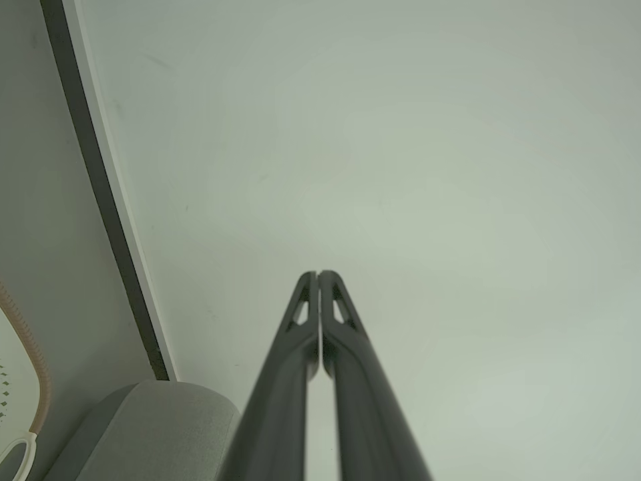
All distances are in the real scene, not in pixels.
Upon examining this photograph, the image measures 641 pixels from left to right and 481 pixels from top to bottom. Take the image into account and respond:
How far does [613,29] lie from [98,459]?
44.36 inches

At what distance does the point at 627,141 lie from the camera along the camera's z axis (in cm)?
60.4

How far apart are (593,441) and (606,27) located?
1.22 meters

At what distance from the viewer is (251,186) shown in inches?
26.41

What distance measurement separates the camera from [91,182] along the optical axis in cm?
66.5

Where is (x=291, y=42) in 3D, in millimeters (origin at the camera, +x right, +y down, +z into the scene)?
(-49, -334, 556)

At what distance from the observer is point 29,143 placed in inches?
20.56

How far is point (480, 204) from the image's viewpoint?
676 mm

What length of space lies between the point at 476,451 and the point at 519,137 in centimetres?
103.2

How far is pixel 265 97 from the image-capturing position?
1.952ft

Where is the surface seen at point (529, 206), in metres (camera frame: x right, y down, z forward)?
(0.429, -0.070, 0.672)

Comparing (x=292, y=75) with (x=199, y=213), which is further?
(x=199, y=213)

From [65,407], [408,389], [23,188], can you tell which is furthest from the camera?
[408,389]

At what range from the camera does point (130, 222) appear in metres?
0.70

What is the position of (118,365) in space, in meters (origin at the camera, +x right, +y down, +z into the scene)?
(-0.495, 0.305, 0.762)

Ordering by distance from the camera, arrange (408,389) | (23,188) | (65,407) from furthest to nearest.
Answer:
1. (408,389)
2. (65,407)
3. (23,188)

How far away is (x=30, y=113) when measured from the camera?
522 mm

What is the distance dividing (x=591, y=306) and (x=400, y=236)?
20.29 inches

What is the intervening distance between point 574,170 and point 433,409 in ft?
2.45

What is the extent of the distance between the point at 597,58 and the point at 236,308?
0.88 m

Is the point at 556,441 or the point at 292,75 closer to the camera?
the point at 292,75

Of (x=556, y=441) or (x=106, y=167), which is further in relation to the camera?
(x=556, y=441)

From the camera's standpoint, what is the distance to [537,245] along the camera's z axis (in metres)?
0.71
